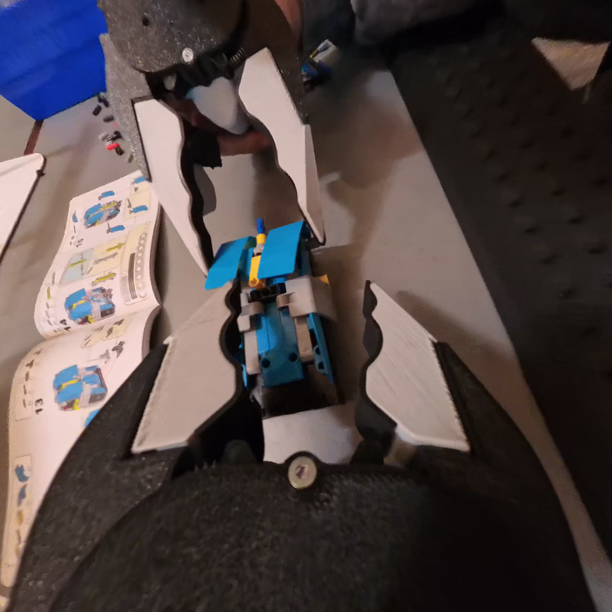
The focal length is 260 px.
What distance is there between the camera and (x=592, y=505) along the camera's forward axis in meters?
0.12

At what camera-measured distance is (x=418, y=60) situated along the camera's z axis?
228 millimetres

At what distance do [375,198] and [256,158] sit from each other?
0.14m

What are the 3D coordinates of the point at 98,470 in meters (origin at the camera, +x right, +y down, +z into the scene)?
(-0.044, 0.035, 0.055)

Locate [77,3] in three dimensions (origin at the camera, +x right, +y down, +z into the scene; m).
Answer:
(-0.270, -0.358, 0.304)

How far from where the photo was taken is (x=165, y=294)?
236 mm

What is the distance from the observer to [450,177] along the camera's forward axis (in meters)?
0.19

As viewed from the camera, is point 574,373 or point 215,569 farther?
point 574,373

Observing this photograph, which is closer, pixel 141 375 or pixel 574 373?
pixel 141 375

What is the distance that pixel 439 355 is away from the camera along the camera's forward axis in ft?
0.28

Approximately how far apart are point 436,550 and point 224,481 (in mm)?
38

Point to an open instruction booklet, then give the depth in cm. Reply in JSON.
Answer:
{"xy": [92, 298], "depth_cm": 23.7}

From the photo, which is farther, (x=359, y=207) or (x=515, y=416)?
(x=359, y=207)

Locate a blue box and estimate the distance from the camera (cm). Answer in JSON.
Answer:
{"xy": [49, 56], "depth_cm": 34.3}

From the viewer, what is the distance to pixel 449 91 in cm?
20.6

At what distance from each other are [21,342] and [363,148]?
1.268 ft

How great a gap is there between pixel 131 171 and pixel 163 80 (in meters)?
0.21

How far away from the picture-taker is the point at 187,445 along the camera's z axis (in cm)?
6.0

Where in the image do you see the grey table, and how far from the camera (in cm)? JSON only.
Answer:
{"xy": [397, 215], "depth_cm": 20.4}

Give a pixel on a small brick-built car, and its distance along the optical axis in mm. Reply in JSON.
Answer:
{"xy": [281, 331], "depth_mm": 154}

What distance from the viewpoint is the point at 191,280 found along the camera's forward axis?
0.23 m
